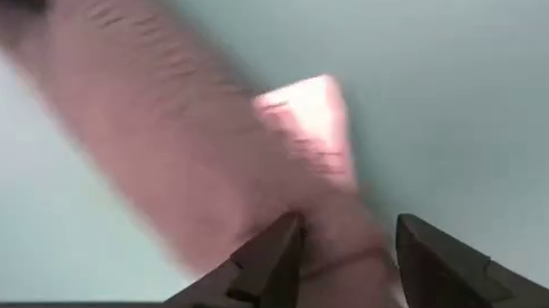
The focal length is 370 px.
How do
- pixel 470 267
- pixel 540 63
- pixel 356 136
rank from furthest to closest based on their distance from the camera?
pixel 356 136
pixel 540 63
pixel 470 267

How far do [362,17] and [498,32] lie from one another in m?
0.045

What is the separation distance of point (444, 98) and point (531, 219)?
1.95 inches

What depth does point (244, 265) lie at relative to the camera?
0.072 metres

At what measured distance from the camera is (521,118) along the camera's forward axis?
109 mm

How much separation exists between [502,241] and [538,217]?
0.014m

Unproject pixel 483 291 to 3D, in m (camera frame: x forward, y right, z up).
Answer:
(0.058, 0.035, -0.023)

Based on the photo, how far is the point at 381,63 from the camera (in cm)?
13.1

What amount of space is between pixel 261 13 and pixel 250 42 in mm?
13

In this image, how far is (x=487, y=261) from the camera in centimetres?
6.8

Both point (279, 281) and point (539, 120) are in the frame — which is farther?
point (539, 120)

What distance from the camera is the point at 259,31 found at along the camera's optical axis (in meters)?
0.157

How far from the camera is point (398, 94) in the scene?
13.0 cm

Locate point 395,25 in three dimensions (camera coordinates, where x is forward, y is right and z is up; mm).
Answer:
(125, 42, 44)

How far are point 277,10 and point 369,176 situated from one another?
2.97 inches

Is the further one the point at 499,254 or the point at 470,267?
the point at 499,254

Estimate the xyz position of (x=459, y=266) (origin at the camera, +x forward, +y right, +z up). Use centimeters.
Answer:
(6.7, 3.6, -2.2)

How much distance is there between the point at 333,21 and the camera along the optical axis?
13.7 centimetres

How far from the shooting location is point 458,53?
0.379 feet

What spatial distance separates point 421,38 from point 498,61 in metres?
0.025

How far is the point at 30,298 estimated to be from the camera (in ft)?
1.188

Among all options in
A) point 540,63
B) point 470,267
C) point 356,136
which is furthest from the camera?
point 356,136

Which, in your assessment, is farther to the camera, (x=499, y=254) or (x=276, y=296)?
(x=499, y=254)
